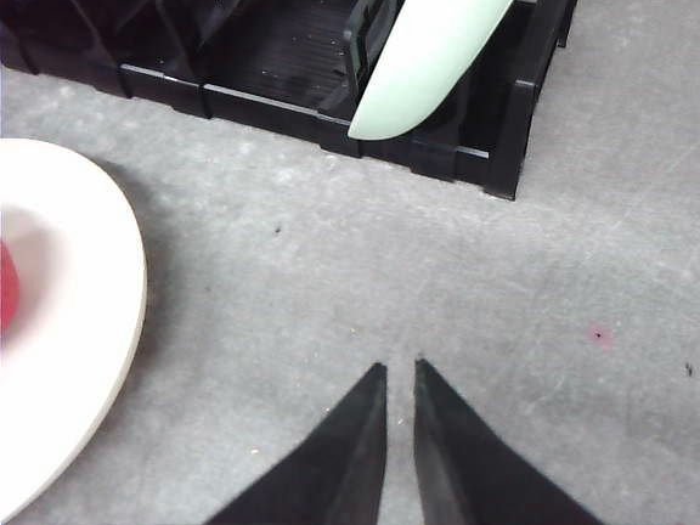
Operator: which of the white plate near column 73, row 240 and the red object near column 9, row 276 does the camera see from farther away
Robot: white plate
